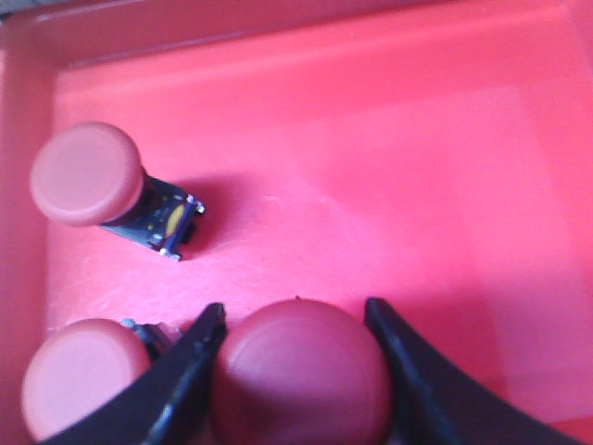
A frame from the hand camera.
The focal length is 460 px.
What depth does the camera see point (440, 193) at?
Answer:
21.9 centimetres.
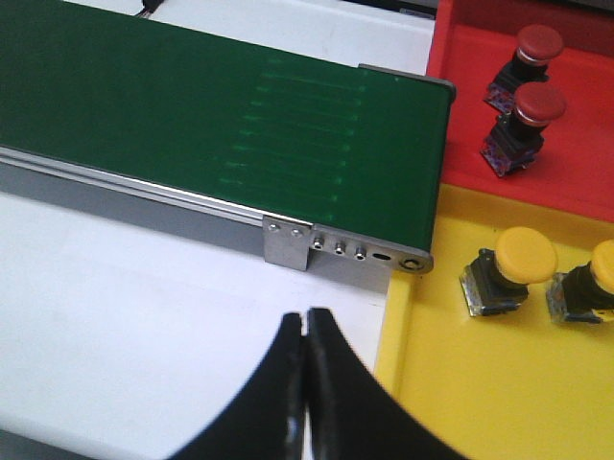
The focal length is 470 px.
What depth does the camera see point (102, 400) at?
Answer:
31.0 centimetres.
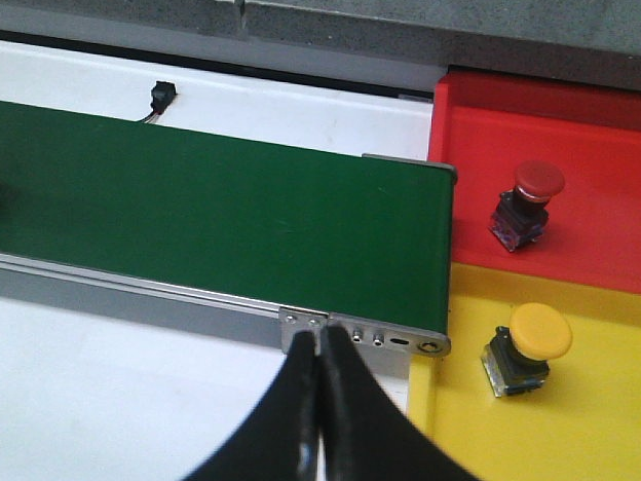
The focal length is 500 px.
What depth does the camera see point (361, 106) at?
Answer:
56.0 centimetres.
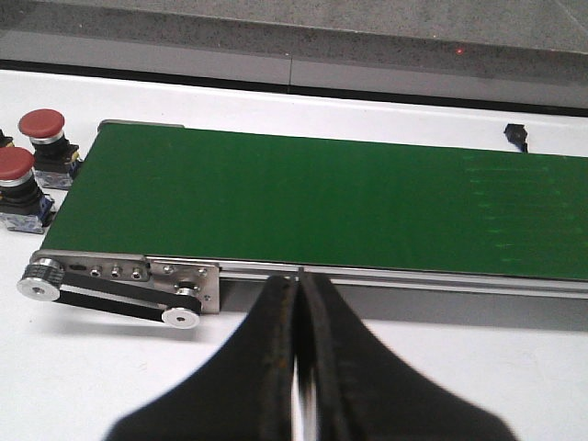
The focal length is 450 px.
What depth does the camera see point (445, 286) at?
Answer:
34.3 centimetres.
